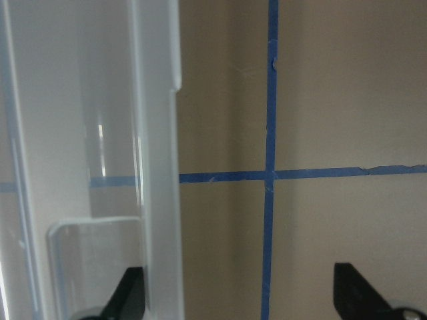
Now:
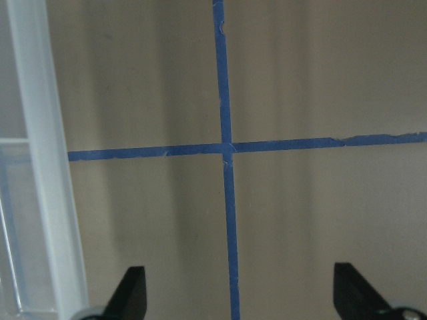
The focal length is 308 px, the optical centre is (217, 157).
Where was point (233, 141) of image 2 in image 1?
[275, 169]
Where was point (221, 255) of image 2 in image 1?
[256, 273]
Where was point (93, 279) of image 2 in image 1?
hidden
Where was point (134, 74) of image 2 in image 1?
[186, 102]
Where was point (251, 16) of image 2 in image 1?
[301, 56]
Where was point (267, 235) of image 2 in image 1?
[298, 253]
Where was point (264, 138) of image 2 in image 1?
[303, 166]
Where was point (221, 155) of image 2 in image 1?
[263, 181]
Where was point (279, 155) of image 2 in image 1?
[314, 181]
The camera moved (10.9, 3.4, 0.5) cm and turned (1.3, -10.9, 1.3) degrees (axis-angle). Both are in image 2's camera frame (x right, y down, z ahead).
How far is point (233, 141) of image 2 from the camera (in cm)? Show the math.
Same point in image 1: (275, 169)
Lens distortion: small
With the camera's turn undone = (275, 169) rotated by (-1.3, 10.9, -1.3) degrees = (339, 175)
Disparity in x = 339 - 233 = 106 px
Pixels from centre = 339 - 217 = 122 px
Depth = (focal length * move right - pixels from centre * move ahead) / disparity = (308 * 10.9 - 122 * 0.5) / 106 = (3357.2 - 61) / 106 = 3296.2 / 106 = 31.1 cm
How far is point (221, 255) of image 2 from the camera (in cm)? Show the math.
Same point in image 1: (256, 273)
Lens distortion: small
With the camera's turn undone = (256, 273) rotated by (-1.3, 10.9, -1.3) degrees = (321, 285)
Disparity in x = 321 - 221 = 100 px
Pixels from centre = 321 - 217 = 104 px
Depth = (focal length * move right - pixels from centre * move ahead) / disparity = (308 * 10.9 - 104 * 0.5) / 100 = (3357.2 - 52) / 100 = 3305.2 / 100 = 33.1 cm
